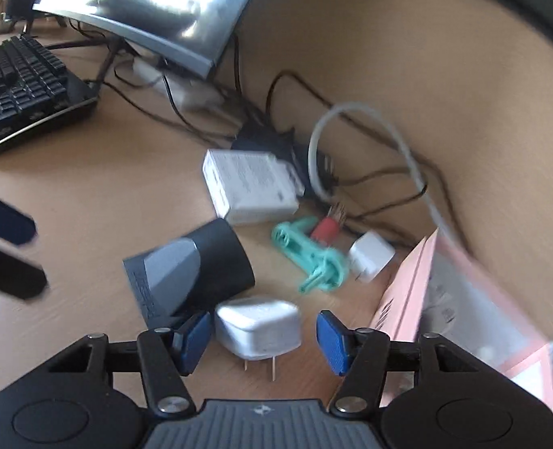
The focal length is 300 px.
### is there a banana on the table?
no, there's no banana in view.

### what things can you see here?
there's a keyboard, part of a monitor, some cables, a few white blocky things, a black blocky thing, a teal item, a small red item, an open pink and white box and black gripper parts.

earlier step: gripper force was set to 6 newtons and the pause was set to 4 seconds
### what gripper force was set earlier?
the gripper force was set to 6 newtons.

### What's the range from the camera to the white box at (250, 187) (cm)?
25.0

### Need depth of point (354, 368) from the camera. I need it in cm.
7.0

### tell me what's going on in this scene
a black gripper is over a tan tabletop scattered with small items, including white and black blocky pieces and something teal. a keyboard, part of a monitor and a tangle of cables are toward the back. an open pink and white box sits off to the right.

